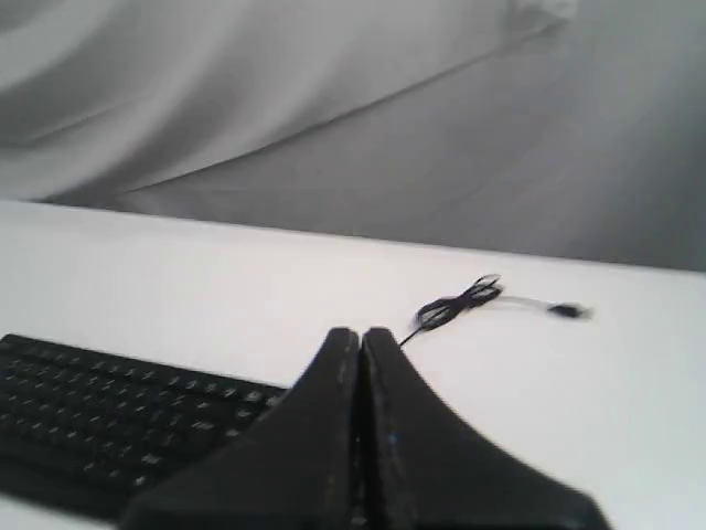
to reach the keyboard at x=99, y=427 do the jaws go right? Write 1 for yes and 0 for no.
0
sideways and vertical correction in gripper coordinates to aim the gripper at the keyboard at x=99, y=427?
Left by 0.208 meters, then down by 0.229 meters.
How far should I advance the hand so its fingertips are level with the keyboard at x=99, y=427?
Approx. 0.275 meters.
